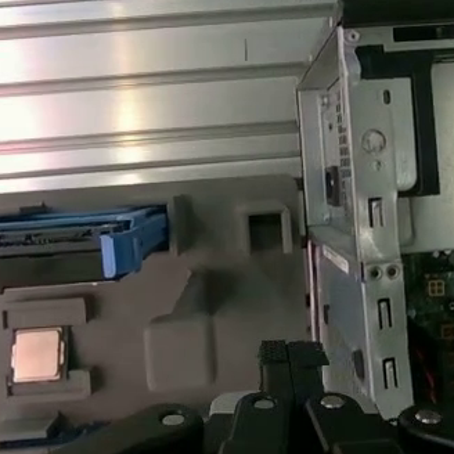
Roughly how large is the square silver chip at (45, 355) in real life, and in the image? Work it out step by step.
Physical size: about 3.4 cm
Endpoints: (11, 355), (64, 355)
Apparent size = 64 - 11 = 53 px
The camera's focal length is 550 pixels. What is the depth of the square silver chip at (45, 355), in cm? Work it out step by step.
Depth = focal length * physical size / apparent size = 550 * 3.4 / 53 = 35.3 cm
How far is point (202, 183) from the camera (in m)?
0.373
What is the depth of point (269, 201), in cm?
37.2
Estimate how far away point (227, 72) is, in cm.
38.3
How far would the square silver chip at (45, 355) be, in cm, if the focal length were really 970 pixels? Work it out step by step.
Depth = focal length * physical size / apparent size = 970 * 3.4 / 53 = 62.2 cm
